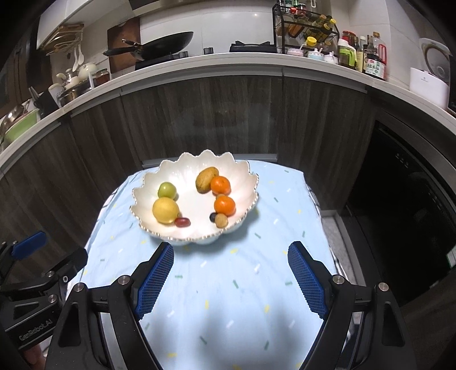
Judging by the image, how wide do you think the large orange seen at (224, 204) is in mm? 45
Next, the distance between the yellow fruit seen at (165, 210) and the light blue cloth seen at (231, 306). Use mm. 224
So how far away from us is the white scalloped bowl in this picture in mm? 408
